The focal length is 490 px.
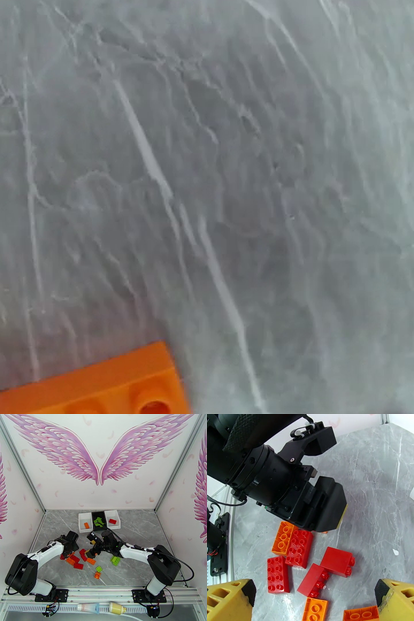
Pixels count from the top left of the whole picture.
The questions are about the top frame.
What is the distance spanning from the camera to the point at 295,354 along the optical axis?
5.22 inches

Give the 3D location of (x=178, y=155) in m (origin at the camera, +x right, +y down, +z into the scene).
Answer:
(-0.007, -0.013, 0.121)

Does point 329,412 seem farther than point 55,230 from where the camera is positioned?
Yes

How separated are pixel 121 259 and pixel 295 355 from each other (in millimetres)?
58

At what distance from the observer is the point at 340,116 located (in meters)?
0.13

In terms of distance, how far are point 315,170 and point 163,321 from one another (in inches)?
2.27

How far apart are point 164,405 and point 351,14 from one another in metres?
0.12

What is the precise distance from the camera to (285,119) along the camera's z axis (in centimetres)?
12.7

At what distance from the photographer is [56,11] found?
11.0 cm

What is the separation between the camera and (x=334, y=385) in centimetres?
13.7

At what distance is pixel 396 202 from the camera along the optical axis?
0.450 feet

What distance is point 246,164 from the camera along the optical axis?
0.410 ft

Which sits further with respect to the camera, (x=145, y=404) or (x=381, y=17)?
(x=381, y=17)

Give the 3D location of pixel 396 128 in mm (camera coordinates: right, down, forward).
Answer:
(58, -24, 136)

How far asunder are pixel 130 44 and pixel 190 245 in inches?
2.11

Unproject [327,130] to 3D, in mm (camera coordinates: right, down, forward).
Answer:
(34, -21, 130)

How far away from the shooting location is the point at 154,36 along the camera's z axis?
4.60 inches

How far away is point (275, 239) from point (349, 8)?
72 millimetres

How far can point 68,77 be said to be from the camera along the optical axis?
113 millimetres

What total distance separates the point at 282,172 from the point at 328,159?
0.01 meters

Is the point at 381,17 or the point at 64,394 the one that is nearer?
the point at 64,394
